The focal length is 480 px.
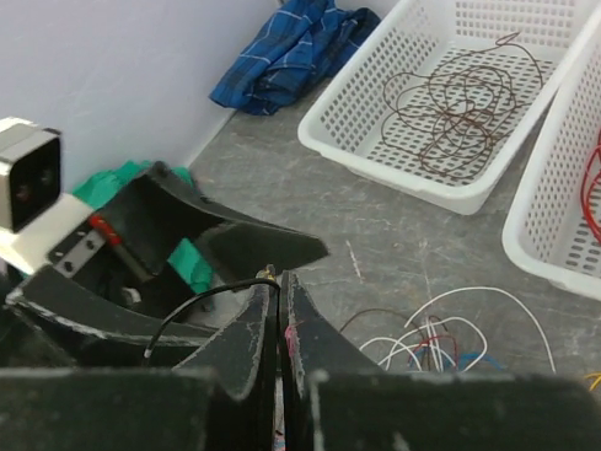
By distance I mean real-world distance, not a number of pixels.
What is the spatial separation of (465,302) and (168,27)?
63.6cm

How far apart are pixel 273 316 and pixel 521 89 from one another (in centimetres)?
64.6

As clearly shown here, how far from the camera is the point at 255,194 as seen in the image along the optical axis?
742 mm

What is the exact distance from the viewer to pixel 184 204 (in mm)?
294

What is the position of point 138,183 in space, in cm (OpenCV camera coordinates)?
(-10.0, -2.6, 29.2)

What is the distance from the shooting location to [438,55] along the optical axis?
2.417ft

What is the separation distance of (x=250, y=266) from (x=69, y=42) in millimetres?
575

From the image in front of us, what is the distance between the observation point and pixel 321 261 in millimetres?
631

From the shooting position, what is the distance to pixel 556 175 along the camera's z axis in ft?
1.622

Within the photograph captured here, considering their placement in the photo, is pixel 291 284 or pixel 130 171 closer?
pixel 291 284

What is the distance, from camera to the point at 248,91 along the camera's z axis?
30.72 inches

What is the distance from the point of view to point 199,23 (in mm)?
829

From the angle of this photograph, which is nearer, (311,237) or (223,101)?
(311,237)

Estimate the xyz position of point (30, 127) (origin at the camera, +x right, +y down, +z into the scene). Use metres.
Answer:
(-0.140, -0.051, 0.242)

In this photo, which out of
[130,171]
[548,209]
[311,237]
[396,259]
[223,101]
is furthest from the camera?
[223,101]

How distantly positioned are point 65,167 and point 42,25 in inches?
8.46

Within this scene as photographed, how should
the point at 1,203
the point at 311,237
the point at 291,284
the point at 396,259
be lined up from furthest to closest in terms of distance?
the point at 396,259 → the point at 311,237 → the point at 1,203 → the point at 291,284

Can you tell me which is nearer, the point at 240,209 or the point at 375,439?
the point at 375,439

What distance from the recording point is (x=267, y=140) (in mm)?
797

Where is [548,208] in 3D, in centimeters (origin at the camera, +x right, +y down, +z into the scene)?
(25.1, -1.8, 49.1)

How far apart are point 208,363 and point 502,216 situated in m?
0.549

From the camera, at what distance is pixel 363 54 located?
657 millimetres

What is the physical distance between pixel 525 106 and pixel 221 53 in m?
0.537
